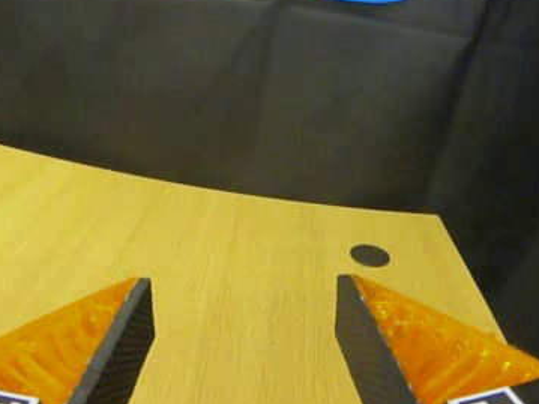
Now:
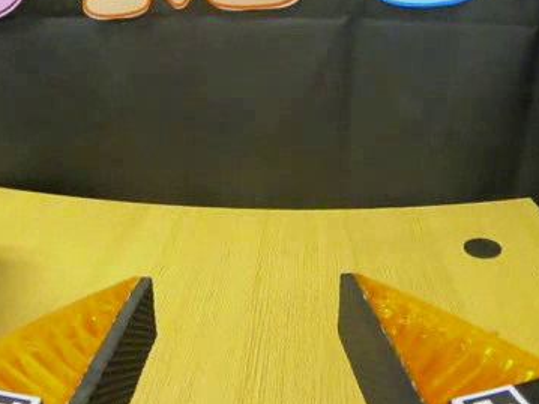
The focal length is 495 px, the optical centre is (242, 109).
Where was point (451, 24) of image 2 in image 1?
[379, 23]
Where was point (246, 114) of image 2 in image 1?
[154, 83]
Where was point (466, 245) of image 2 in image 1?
[353, 250]
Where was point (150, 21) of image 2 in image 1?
out of view
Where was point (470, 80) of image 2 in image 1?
[389, 81]
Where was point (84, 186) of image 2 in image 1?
out of view
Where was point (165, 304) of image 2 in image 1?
[25, 251]
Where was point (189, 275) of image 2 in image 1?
[58, 229]
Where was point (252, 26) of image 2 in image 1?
out of view
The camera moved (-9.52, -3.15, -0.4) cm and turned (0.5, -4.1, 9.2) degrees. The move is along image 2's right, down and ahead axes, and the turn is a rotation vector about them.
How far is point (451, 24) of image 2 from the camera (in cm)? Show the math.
Same point in image 1: (379, 23)
Lens distortion: too large to triangulate
Depth by eye ≈ 72.0 cm
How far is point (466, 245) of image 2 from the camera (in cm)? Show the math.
Same point in image 1: (353, 250)
Lens distortion: too large to triangulate
Depth by eye ≈ 65.1 cm
